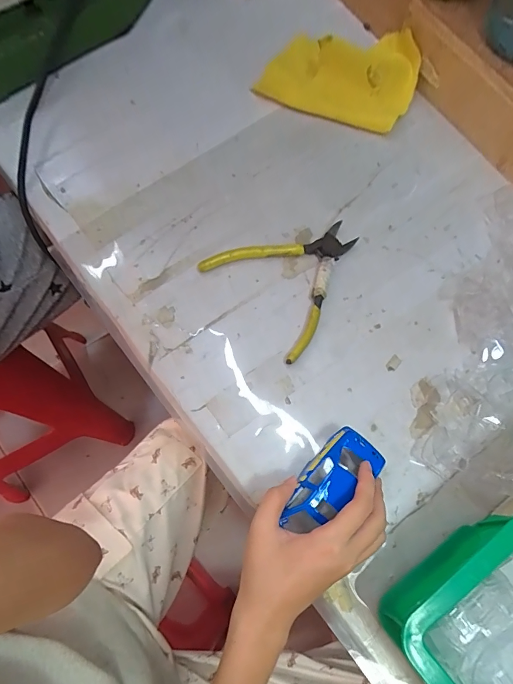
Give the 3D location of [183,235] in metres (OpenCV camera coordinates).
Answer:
(-0.071, -0.095, 0.432)

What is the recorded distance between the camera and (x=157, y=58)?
1.875 ft

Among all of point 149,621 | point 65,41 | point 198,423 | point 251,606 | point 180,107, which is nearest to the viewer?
point 251,606

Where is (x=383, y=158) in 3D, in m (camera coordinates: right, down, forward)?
(0.140, -0.184, 0.474)

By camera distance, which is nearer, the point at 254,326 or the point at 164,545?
the point at 254,326

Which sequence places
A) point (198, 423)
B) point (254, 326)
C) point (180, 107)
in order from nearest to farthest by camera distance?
point (198, 423) < point (254, 326) < point (180, 107)

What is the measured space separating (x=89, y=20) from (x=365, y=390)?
49.3 centimetres

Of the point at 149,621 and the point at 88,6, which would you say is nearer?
the point at 149,621

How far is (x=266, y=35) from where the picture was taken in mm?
630

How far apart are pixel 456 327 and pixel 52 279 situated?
531 mm

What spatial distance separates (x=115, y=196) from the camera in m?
0.454

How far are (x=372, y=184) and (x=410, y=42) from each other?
6.50 inches

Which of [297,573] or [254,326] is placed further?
[254,326]

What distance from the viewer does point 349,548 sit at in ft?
0.800

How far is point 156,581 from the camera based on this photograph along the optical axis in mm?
471

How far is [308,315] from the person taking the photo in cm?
38.9

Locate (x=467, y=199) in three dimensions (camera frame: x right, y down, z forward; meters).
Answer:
(0.226, -0.138, 0.450)

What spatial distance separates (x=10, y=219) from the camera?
563mm

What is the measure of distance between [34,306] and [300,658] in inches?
24.60

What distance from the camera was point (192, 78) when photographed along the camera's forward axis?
61.4cm

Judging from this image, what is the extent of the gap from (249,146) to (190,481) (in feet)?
1.331

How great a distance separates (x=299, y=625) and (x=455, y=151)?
0.653m

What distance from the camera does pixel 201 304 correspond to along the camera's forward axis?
39.7cm
